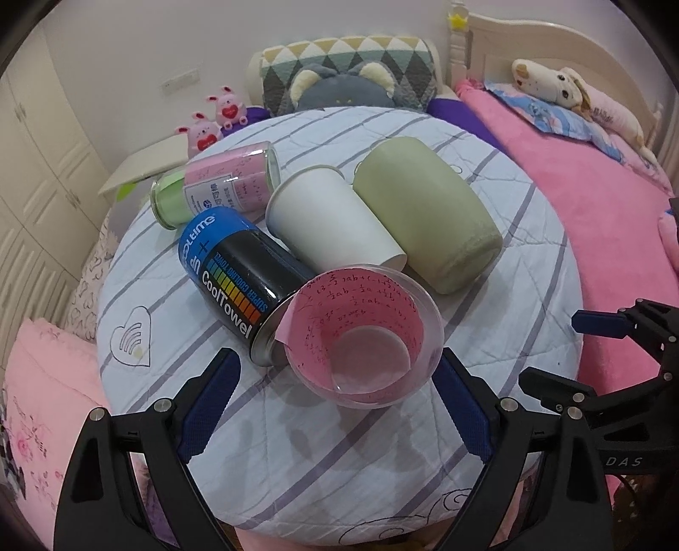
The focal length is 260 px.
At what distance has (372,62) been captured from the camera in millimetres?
660

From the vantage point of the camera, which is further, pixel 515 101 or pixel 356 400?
pixel 515 101

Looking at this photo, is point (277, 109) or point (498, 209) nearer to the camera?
point (498, 209)

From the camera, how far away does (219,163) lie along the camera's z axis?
0.687 feet

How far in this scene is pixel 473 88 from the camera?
0.766 meters

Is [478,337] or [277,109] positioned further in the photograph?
[277,109]

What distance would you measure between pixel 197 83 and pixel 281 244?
130.8 cm

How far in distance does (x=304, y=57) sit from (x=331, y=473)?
1107 millimetres

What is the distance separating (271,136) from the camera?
34.5cm

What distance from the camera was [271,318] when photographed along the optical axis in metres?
0.124

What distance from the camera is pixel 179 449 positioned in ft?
0.182

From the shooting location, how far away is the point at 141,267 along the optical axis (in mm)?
234

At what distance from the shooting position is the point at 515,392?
0.129 m

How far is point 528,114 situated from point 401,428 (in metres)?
1.014

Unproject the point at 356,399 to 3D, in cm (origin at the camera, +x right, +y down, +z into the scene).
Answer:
(0.9, 4.6, 9.2)

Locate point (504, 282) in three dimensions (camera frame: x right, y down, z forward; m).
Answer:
(0.134, 0.003, 0.173)

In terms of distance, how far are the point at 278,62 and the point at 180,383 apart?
3.472 feet

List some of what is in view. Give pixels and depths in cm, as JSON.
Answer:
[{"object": "white paper cup", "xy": [331, 216], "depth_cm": 15.7}, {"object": "grey plush", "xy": [340, 85], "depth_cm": 67.6}, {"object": "black-and-blue CoolTowel can", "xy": [238, 276], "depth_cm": 13.7}, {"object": "pink-and-green jar", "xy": [217, 187], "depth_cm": 21.0}, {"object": "patterned bolster", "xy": [352, 55], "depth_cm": 68.8}, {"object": "striped round cushion", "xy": [297, 445], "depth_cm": 13.6}]
